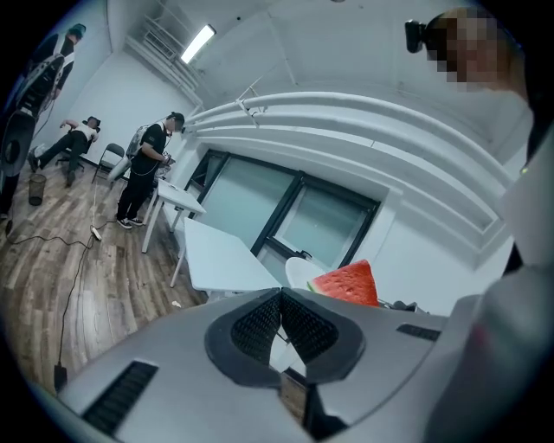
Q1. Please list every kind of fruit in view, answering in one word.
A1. Watermelon

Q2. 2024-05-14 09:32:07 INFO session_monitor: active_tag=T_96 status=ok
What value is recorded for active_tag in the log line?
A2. The value is T_96.

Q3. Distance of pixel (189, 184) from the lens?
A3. Approximately 267.7 cm.

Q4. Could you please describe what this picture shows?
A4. The picture shows a wide-angle view past a dark gripper toward a red watermelon slice and white tables, in a room with a wooden floor, windows and several people.

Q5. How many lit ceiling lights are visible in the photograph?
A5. One lit ceiling light is visible.

